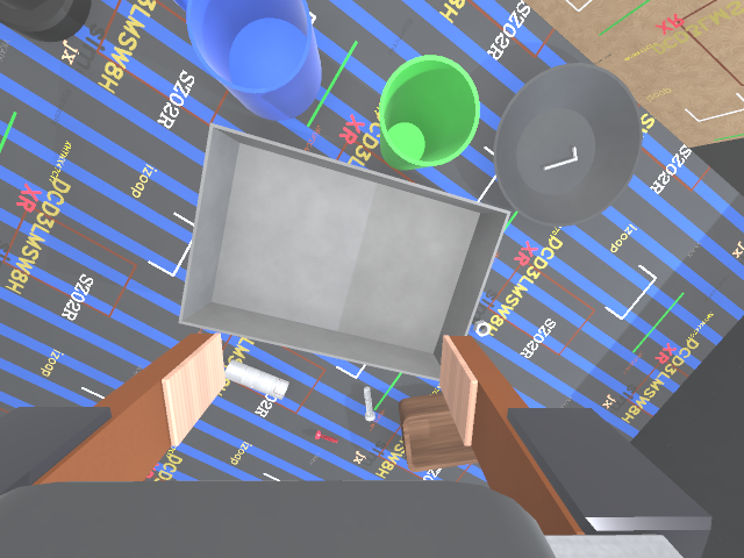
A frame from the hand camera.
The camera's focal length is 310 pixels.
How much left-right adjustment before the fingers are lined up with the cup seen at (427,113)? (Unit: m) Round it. 0.07 metres right.
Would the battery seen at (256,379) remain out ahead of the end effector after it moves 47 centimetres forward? No
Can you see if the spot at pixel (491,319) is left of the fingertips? No
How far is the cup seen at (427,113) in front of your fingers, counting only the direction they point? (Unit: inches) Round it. About 8 inches.
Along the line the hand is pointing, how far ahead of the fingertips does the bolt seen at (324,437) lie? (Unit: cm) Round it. Something like 23 centimetres.
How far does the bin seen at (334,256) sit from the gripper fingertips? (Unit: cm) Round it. Roughly 24 centimetres.
